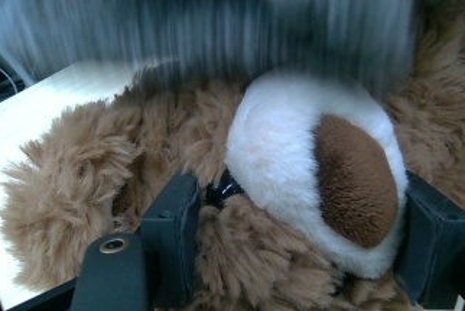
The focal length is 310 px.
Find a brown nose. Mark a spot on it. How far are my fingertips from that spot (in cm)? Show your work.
Where the fingertips would meet: pixel (295, 191), depth: about 11.2 cm
Brown nose: pixel (354, 180), depth: about 8.1 cm
Ahead = object depth - fingertip depth = 8.1 - 11.2 = -3.1 cm
Right of the fingertips: about 1.2 cm
Down from the fingertips: about -0.5 cm
Distance = sqrt(ahead^2 + right^2 + down^2) = sqrt((-3.1)^2 + 1.2^2 + (-0.5)^2) = 3.4 cm
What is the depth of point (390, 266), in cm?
9.0
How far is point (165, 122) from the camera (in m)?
0.104
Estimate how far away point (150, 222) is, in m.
0.074
